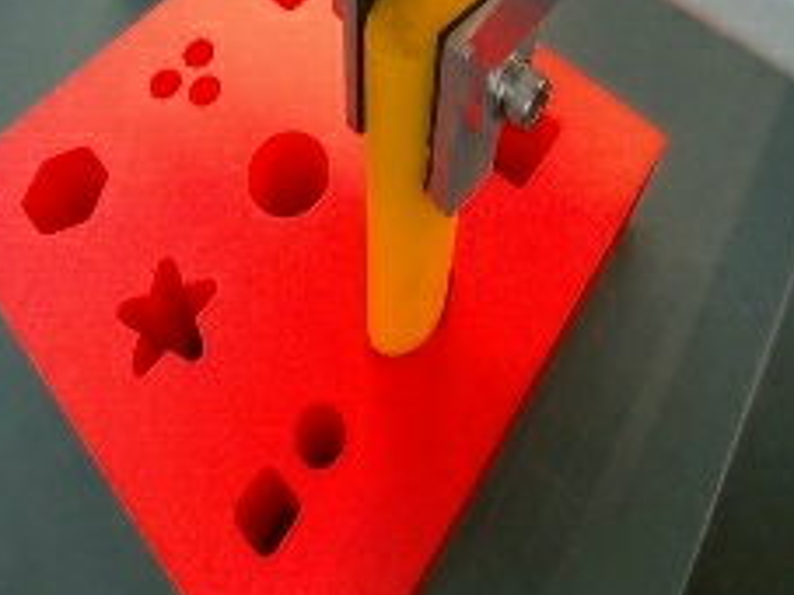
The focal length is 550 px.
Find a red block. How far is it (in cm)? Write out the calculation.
Pixel: (197, 320)
Endpoints: (8, 129), (502, 434)
Size in pixels = √((502 - 8)² + (434 - 129)²) = 581 px
Physical size ≈ 23.8 cm
Depth = focal length · physical size / size in pixels = 550 · 23.8 / 581 = 22.5 cm
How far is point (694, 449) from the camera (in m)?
0.236
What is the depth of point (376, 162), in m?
0.148
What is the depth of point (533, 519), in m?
0.225
